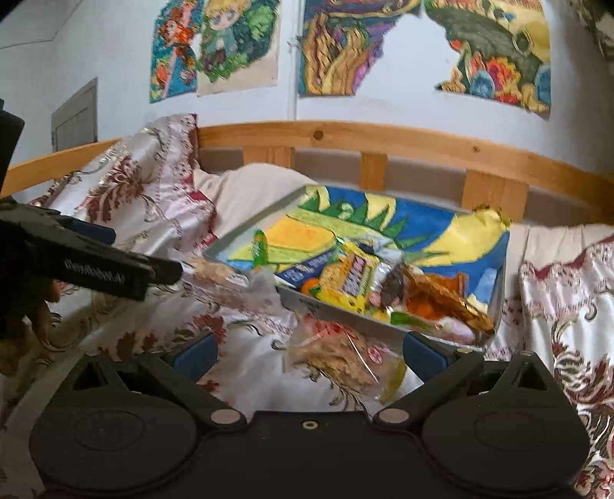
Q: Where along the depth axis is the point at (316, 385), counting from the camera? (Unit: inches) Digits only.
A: 8.5
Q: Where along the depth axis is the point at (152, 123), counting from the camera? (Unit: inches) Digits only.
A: 19.3
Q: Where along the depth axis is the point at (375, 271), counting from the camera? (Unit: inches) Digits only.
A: 12.9
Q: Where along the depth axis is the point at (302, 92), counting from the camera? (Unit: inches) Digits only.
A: 21.0
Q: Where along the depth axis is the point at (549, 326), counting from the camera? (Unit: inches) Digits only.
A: 8.1
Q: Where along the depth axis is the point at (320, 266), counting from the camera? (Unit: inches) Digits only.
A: 12.4
